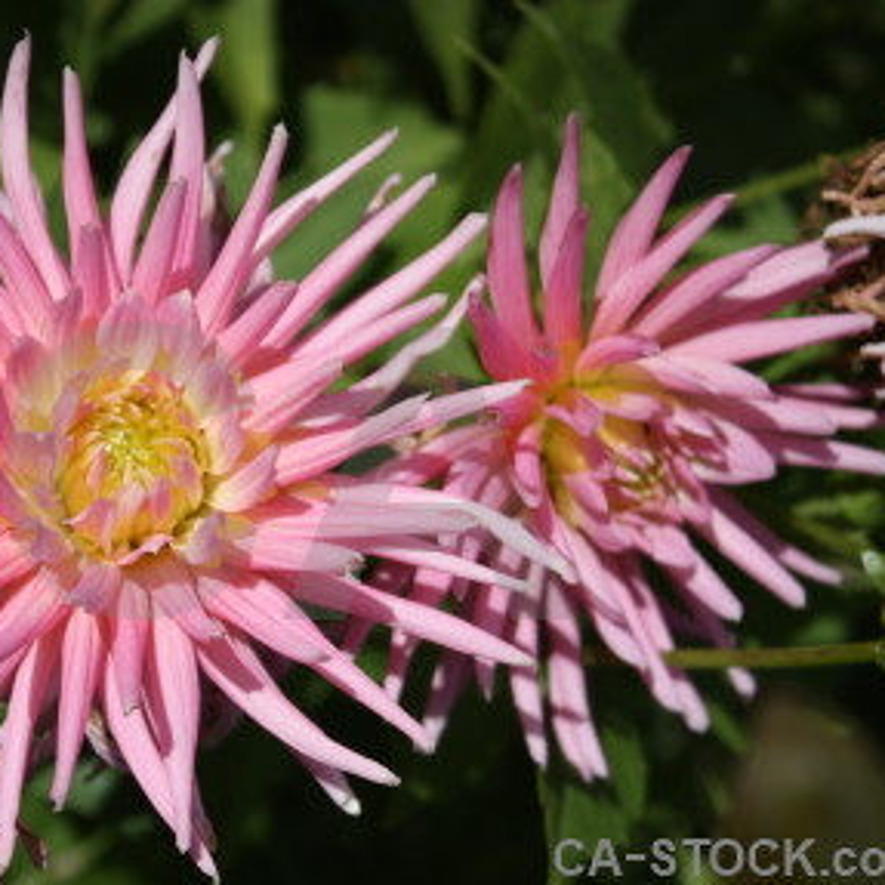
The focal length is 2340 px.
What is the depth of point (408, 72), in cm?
49.7
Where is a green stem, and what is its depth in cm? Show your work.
Position in the image: (775, 655)
Edges: (664, 658), (877, 652)
Apparent span = √((877 − 664)² + (658 − 652)²) = 213 px
Physical span ≈ 3.1 cm
Depth = focal length × physical span ÷ apparent span = 2340 × 3.1 ÷ 213 = 34.1 cm
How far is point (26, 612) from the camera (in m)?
0.304
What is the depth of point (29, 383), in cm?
31.3
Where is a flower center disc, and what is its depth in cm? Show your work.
Position in the image: (131, 464)
Edges: (112, 556), (152, 371)
Apparent span = √((152 − 112)² + (556 − 371)²) = 189 px
Physical span ≈ 2.6 cm
Depth = focal length × physical span ÷ apparent span = 2340 × 2.6 ÷ 189 = 32.2 cm
